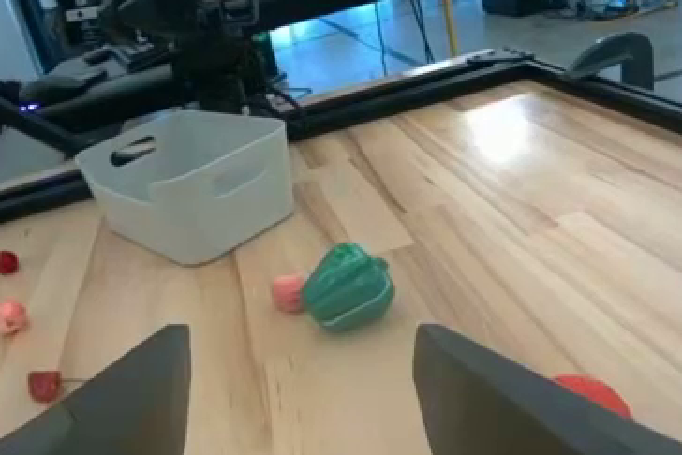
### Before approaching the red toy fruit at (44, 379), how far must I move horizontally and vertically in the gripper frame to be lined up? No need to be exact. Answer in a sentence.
The alignment correction needed for the red toy fruit at (44, 379) in the tool frame is 15 centimeters left and 17 centimeters down.

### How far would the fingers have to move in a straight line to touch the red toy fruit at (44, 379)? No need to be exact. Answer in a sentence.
Right now, the red toy fruit at (44, 379) is 33 centimeters from the gripper tips.

